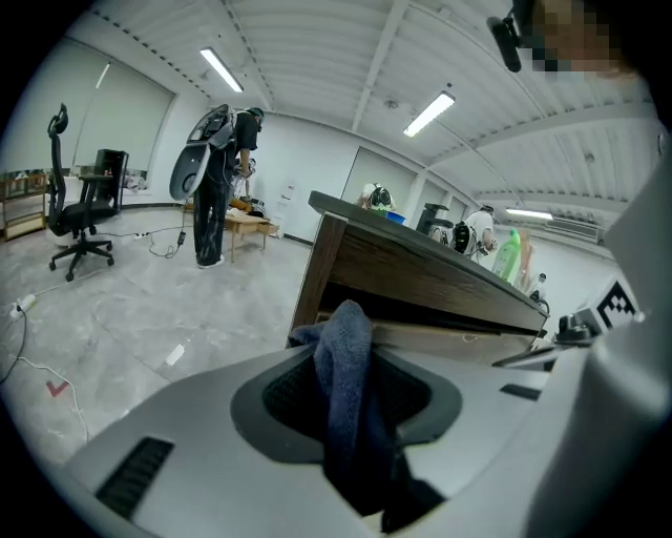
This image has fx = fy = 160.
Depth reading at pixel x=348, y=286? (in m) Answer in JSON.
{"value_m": 0.13}
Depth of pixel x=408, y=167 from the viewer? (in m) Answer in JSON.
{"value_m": 3.32}
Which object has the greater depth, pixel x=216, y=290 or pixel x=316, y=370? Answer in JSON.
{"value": "pixel x=216, y=290"}
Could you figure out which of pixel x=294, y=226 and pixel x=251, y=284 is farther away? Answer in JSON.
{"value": "pixel x=294, y=226"}
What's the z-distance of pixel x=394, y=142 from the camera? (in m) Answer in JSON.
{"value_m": 2.92}
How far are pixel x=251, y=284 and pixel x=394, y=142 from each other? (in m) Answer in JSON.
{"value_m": 3.97}
